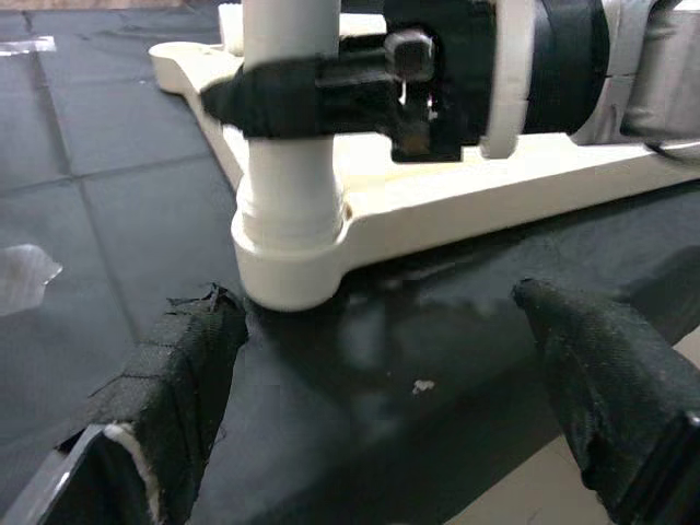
Q1. Say which is nearer to the lens: the point at <370, 422> or the point at <175, 142>. Tell me briefly.
A1. The point at <370, 422> is nearer.

Q2. Find the distance between the socket at <288, 256> and the point at <578, 440>. Tell me briefly.
A2. 14.2 centimetres or so.

Q3. What distance separates the socket at <288, 256> from the camera? Tell me briefly.
A3. Its depth is about 19.7 centimetres.

Q4. Check whether the point at <91, 63> lies at a greater depth than the point at <114, 406>. Reply YES or NO.
A4. YES

Q5. Checking: how far is the point at <578, 440> from my camera right now? Tell me briefly.
A5. 7.7 centimetres.

Q6. The point at <473, 130>: less than 5.9 centimetres from camera? Reply YES or NO.
A6. NO

Q7. Work out how far the point at <342, 350> is from the camera's viewpoint. Tell me briefly.
A7. Approximately 20.4 centimetres.

